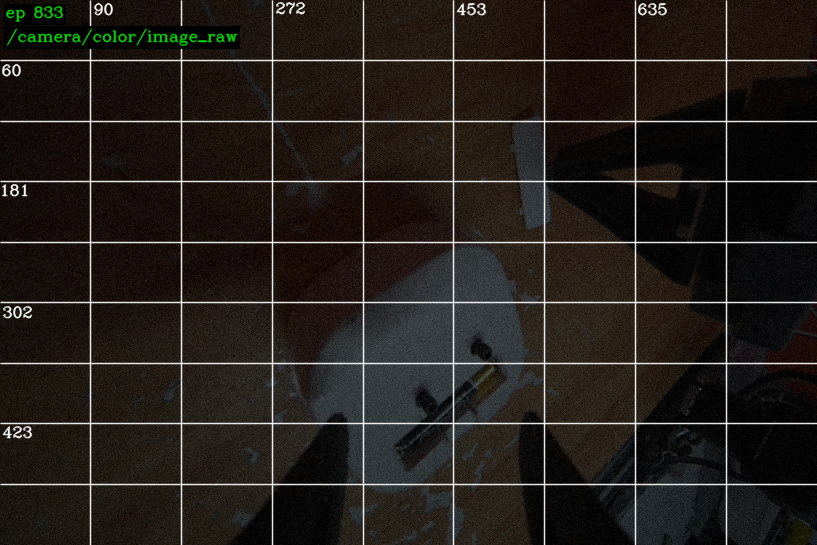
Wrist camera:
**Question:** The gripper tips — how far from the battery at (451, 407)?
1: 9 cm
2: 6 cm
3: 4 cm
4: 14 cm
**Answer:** 3: 4 cm

